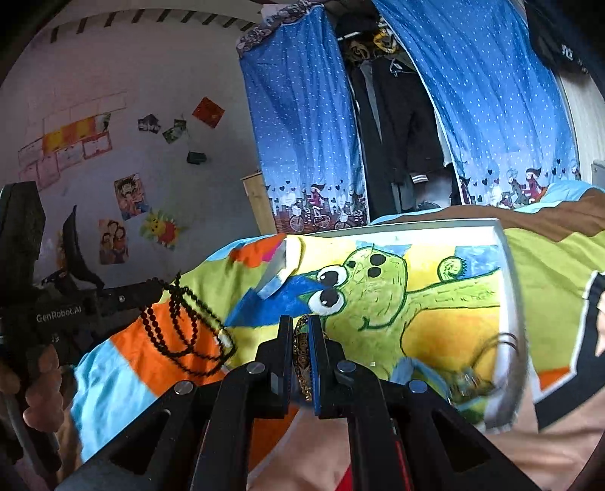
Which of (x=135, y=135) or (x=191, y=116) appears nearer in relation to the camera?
(x=135, y=135)

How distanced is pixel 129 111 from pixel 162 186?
87.5 cm

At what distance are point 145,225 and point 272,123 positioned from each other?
1.395 metres

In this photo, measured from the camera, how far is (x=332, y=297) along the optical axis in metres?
0.318

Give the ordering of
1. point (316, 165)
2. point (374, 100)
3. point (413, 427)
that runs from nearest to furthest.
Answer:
point (413, 427), point (374, 100), point (316, 165)

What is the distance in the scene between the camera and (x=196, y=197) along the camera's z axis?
2.046m

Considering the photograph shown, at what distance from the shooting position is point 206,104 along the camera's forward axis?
1.990 meters

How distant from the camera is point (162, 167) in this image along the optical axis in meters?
1.749

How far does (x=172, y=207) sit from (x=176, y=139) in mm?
694

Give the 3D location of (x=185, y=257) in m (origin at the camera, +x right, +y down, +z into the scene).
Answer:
(-1.064, -0.054, 2.008)

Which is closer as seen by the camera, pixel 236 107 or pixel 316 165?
pixel 316 165

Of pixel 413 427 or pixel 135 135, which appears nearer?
pixel 413 427

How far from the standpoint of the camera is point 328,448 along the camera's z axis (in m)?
0.180

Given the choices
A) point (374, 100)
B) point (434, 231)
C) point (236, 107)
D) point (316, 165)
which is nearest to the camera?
point (434, 231)

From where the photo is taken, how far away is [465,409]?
128 millimetres

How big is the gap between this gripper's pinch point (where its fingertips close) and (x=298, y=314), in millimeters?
202

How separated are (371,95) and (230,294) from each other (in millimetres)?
968

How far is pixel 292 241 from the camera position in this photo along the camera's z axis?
390 mm

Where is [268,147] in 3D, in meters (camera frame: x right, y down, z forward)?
(-0.168, -0.646, 1.183)

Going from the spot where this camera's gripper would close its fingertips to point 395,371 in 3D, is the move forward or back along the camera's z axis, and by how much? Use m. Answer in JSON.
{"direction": "forward", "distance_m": 0.046}

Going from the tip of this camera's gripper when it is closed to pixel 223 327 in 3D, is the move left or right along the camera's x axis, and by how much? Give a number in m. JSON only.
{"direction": "left", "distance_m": 0.108}

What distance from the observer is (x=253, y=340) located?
0.325 metres

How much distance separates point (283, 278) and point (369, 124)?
33.63 inches

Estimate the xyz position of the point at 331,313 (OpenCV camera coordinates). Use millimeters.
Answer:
(43, 66, 302)

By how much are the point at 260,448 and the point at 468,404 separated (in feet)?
0.698

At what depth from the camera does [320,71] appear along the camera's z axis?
0.794 m

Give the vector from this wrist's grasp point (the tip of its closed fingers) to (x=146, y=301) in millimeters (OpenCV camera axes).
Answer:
(-120, -6, 22)
